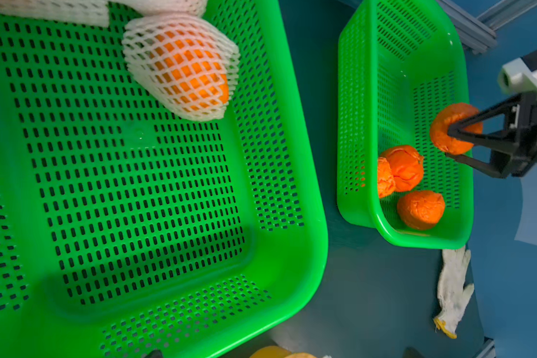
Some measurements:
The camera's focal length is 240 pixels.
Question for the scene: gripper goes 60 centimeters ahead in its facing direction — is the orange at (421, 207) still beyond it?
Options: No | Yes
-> No
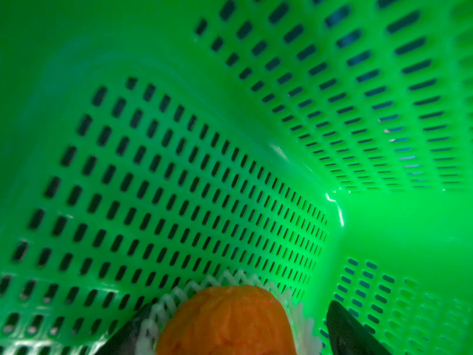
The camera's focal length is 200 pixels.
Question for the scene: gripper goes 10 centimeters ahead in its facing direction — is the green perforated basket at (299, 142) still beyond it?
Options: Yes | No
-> No
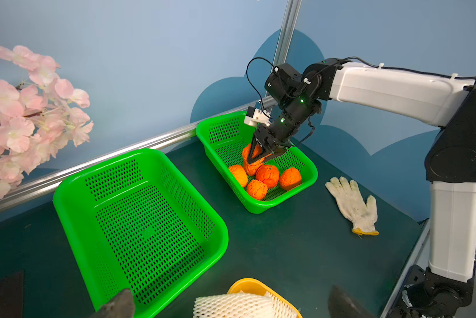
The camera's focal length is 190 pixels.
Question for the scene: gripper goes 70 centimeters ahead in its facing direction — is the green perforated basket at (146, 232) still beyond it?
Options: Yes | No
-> No
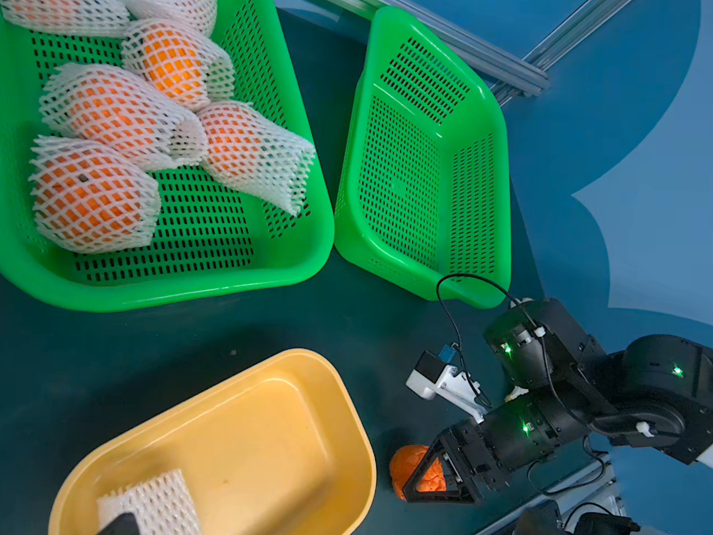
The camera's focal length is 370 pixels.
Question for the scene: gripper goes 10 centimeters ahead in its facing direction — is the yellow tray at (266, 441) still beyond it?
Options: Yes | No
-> Yes
